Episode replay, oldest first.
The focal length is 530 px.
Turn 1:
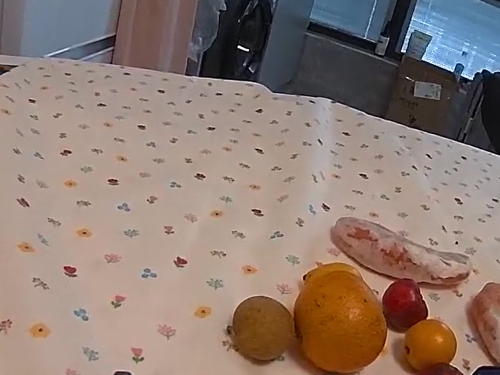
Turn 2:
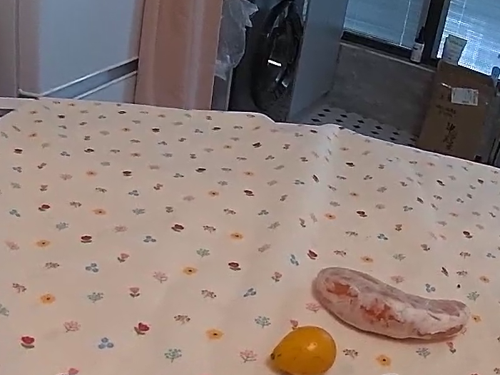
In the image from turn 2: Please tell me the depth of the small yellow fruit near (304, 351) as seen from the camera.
around 9.3 inches
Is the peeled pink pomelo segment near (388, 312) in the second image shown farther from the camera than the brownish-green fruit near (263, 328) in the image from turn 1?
yes
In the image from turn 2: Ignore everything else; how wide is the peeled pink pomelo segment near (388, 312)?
around 1.1 inches
